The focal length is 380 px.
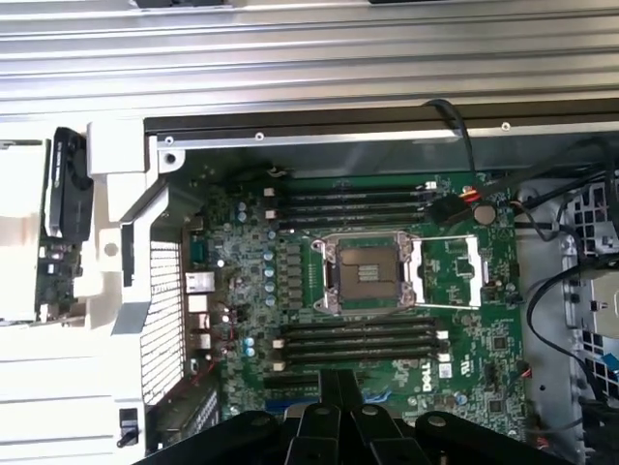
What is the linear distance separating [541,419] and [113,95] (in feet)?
1.744

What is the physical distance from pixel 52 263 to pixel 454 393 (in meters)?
0.370

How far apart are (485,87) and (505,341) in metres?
0.249

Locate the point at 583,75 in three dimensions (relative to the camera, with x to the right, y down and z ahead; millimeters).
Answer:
(275, -162, 377)

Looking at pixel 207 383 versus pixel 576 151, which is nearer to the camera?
pixel 576 151

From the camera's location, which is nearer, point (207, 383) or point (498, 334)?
point (207, 383)

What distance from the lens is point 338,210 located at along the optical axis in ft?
1.181

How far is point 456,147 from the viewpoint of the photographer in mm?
251

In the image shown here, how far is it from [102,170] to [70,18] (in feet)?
0.952

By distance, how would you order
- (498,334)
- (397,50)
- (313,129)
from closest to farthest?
(313,129) → (498,334) → (397,50)

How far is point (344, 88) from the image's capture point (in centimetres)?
38.1

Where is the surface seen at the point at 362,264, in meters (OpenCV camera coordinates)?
(0.050, 0.026, 0.357)

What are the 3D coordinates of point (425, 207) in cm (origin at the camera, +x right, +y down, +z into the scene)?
(10.9, -2.7, 35.6)

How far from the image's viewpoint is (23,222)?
361 mm

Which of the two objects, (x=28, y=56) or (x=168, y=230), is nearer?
(x=168, y=230)

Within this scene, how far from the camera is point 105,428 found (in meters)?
0.367

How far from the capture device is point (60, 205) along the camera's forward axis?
300mm

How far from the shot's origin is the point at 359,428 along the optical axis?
0.097m

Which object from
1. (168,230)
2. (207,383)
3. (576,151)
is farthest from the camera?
(207,383)

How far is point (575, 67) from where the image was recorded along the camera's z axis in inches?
14.86

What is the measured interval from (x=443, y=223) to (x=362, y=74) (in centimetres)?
22.6

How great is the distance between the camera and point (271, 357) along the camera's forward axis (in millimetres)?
355

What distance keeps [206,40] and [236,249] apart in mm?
218
